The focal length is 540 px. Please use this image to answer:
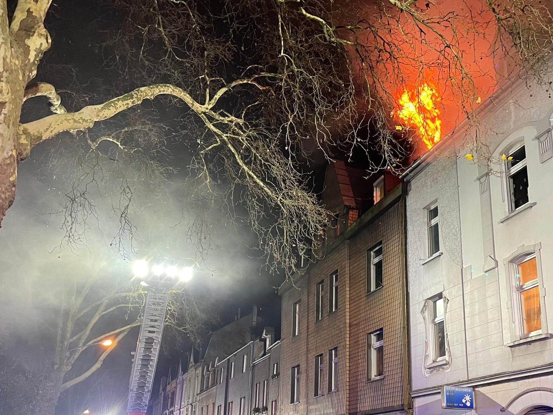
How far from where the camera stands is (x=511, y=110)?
38.2 feet

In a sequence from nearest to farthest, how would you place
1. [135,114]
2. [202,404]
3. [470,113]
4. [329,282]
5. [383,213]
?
[135,114], [470,113], [383,213], [329,282], [202,404]

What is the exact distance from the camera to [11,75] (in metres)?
6.20

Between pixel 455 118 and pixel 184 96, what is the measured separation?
30.1ft

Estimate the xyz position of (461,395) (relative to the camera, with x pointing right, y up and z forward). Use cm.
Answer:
(373, -378, 1087)

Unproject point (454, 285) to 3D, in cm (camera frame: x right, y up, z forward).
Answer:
(417, -183, 1268)

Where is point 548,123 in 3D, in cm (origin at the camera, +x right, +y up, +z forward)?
(520, 161, 1039)

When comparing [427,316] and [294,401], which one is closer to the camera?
[427,316]

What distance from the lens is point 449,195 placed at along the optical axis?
13526 mm

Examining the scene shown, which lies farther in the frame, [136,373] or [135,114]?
[136,373]

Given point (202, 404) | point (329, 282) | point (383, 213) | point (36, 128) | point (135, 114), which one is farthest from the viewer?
point (202, 404)

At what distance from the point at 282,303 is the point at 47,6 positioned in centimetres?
1985

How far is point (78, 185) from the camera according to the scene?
9293mm

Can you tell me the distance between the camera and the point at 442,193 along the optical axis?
545 inches

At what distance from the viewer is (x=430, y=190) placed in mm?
14488

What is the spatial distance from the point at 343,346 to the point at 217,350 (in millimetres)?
26083

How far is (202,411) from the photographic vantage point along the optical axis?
41.9 metres

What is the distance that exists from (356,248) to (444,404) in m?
7.96

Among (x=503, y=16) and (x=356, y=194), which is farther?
(x=356, y=194)

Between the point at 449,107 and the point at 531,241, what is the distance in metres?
6.01

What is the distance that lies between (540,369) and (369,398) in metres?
7.00

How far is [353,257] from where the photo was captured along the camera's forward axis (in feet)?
60.0

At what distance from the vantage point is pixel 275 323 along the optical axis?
110 feet
